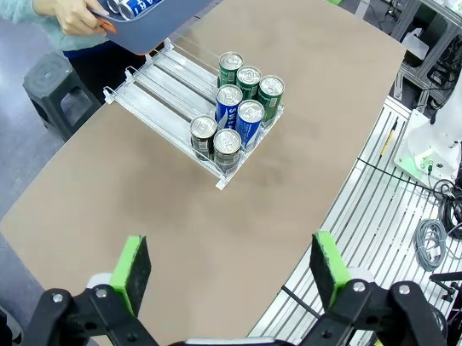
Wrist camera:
- Determine the physical width of the Pepsi can at (251,112). Use mm.
- 47 millimetres
- Need depth of the Pepsi can at (251,112) from the camera. Use mm.
- 584 millimetres
- Give the depth of the metal rack at (171,90) relative to the camera. Use mm.
- 760 millimetres
